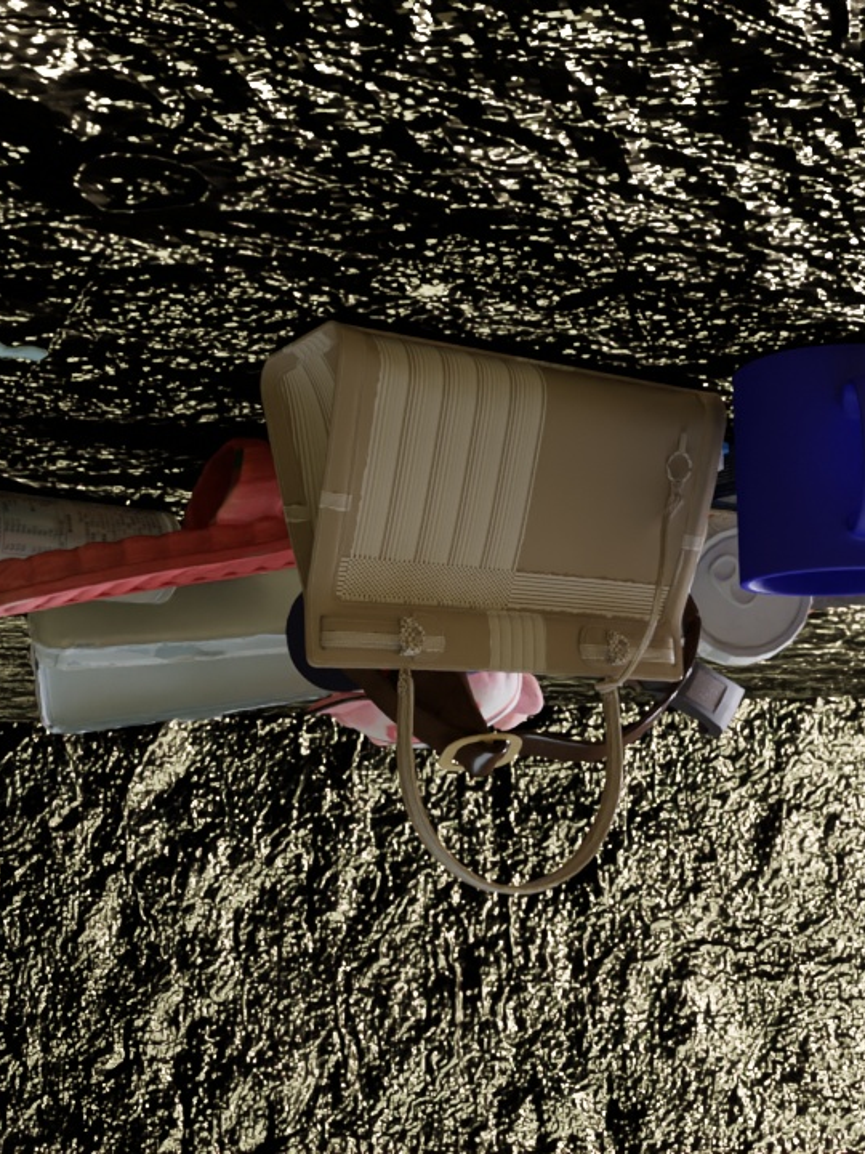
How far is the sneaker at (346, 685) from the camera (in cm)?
77.9
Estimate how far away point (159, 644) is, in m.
0.92
